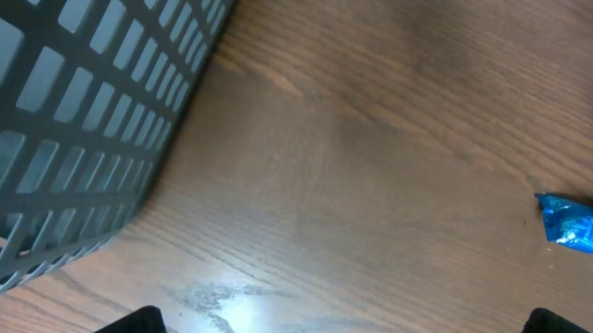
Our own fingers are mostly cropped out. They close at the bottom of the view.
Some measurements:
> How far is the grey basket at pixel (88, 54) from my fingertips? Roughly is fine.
175 mm
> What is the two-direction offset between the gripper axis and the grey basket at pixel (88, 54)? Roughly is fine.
left: 119 mm / up: 55 mm
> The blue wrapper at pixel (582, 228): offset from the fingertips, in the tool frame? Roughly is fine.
right: 229 mm / down: 110 mm / forward: 233 mm
